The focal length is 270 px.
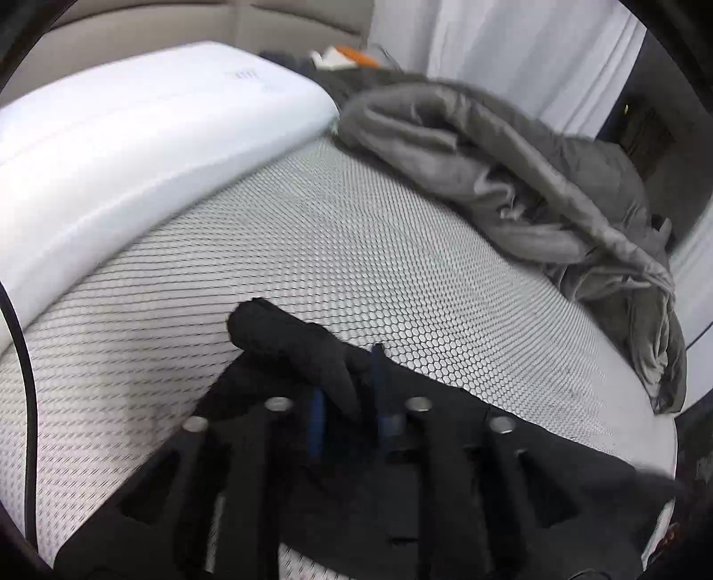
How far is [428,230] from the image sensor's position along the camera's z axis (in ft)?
1.47

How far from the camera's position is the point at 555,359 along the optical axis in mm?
382

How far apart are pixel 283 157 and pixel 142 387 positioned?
1.356ft

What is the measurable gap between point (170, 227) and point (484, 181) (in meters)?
0.48

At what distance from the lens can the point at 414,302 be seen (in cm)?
34.3

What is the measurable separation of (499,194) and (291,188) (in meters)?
0.35

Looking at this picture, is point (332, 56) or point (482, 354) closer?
point (482, 354)

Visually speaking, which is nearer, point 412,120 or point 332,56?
point 412,120

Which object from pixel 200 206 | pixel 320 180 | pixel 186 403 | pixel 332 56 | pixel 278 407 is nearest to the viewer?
pixel 278 407

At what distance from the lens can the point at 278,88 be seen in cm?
38.4

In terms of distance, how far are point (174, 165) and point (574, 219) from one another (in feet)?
1.95

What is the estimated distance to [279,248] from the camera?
317 millimetres

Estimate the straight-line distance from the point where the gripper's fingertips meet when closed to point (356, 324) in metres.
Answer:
0.16

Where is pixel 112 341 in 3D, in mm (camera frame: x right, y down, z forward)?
(-211, 50, 177)

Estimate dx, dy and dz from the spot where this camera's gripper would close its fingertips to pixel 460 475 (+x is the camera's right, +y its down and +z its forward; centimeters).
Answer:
(2.7, 1.0, -8.0)

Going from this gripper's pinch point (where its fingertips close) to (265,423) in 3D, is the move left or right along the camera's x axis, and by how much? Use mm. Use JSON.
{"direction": "left", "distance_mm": 24}

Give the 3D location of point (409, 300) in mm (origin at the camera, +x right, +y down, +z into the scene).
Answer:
(77, 18, 343)

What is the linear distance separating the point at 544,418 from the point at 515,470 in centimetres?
38.3

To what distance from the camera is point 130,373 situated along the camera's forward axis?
0.564ft

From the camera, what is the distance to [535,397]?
31.6 centimetres

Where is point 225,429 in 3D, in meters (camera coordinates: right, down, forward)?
(-0.037, 0.043, 0.069)

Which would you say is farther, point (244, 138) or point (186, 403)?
point (244, 138)

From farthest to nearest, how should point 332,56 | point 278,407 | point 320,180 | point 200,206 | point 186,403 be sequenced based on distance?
1. point 332,56
2. point 320,180
3. point 200,206
4. point 186,403
5. point 278,407

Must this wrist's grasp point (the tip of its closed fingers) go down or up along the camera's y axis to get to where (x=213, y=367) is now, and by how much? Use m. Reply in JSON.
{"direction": "down", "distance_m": 0.035}

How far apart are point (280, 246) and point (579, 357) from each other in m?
0.60

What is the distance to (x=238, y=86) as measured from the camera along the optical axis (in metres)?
0.34

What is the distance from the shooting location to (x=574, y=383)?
14.26 inches
